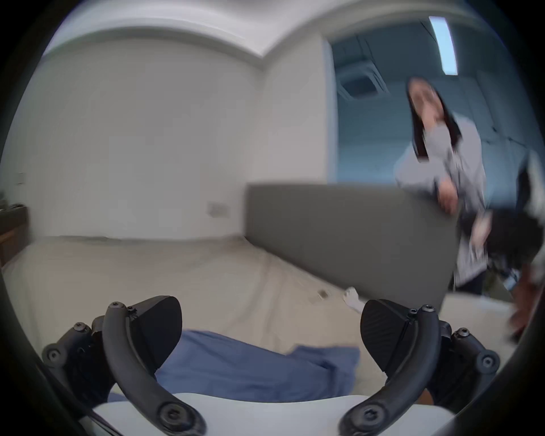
What's the depth of the spot at pixel (262, 135) in this frame?
=> 143.7 cm
Camera distance of the spot at pixel (272, 253)?
=> 117.9 cm
Estimate depth: the spot at pixel (280, 358).
=> 34.1 cm
What is the distance between the camera and the spot at pixel (213, 163)?
=> 127.2 cm
the depth at the spot at pixel (171, 113)?
=> 97.3 cm
need distance the spot at pixel (272, 253) to the spot at pixel (171, 113)
=> 140.6 cm
What's the distance from my viewpoint to the spot at pixel (211, 229)?
=> 134.9 cm
